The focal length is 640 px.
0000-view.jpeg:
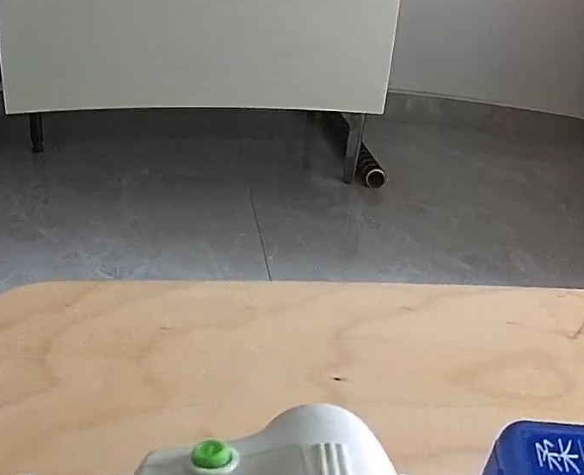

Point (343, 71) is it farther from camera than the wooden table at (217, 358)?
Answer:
yep
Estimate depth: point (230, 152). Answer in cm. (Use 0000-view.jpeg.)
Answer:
about 127 cm
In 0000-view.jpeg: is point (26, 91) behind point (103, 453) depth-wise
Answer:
yep
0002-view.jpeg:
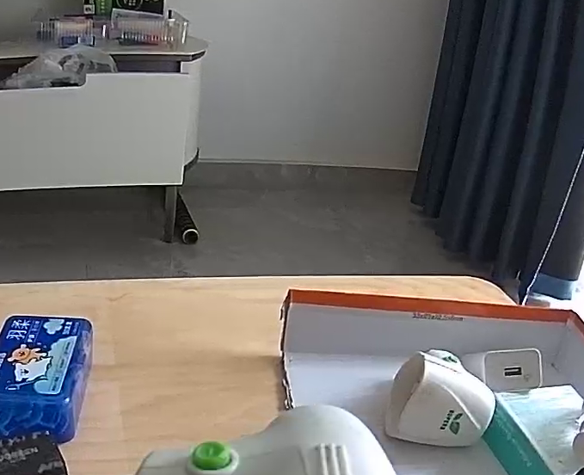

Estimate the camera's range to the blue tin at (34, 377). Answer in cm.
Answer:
about 33 cm
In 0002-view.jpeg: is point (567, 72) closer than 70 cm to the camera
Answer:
nope
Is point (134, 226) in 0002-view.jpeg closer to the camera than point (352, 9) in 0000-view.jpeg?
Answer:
nope
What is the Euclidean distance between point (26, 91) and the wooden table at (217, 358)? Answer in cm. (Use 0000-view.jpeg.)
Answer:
about 83 cm
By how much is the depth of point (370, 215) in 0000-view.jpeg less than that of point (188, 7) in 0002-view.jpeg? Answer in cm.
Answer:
43 cm
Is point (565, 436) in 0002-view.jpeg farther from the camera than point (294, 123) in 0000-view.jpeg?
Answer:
nope
